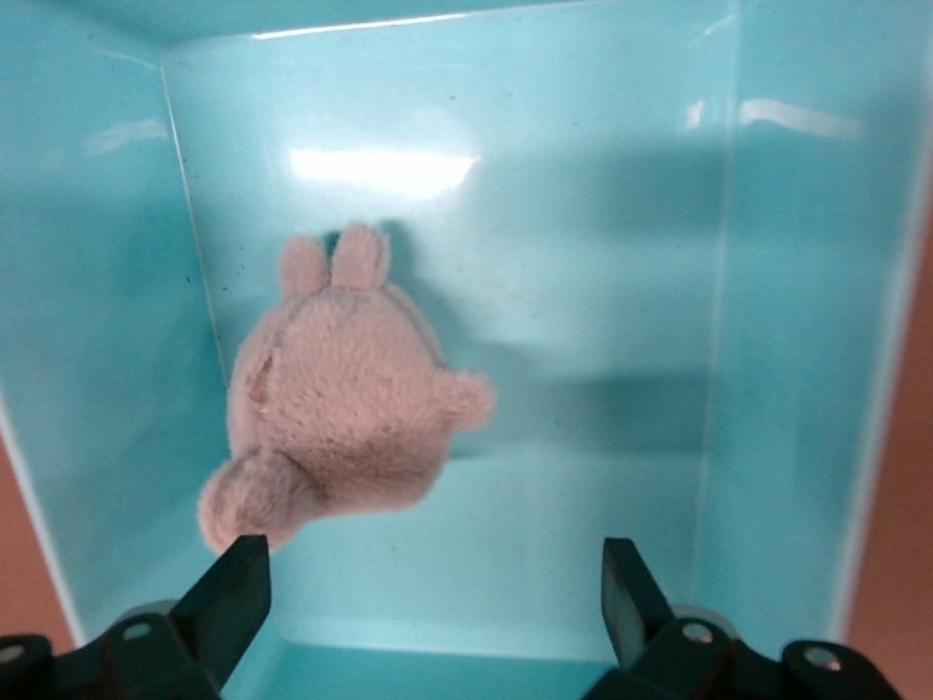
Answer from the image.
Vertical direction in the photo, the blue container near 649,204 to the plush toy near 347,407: down.
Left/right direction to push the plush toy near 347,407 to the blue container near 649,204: right.
